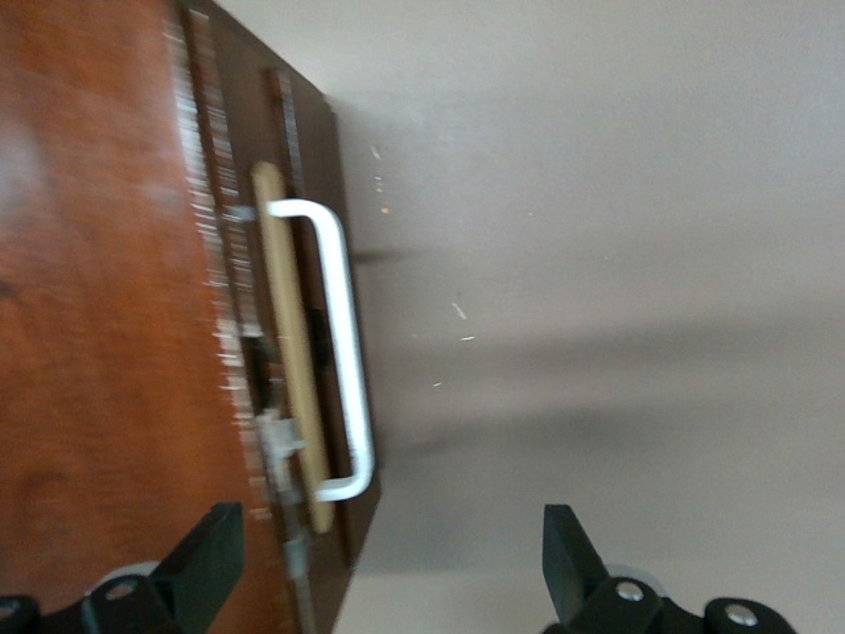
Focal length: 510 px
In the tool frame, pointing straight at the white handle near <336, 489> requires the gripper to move down.
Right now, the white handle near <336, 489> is 11.8 cm from the gripper tips.
